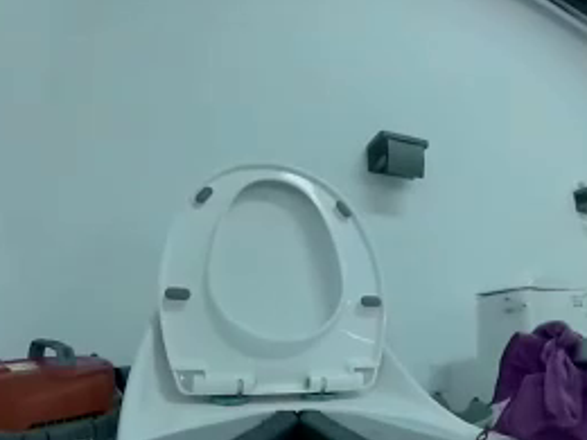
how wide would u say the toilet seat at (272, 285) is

36.1 cm

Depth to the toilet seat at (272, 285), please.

56.6 cm

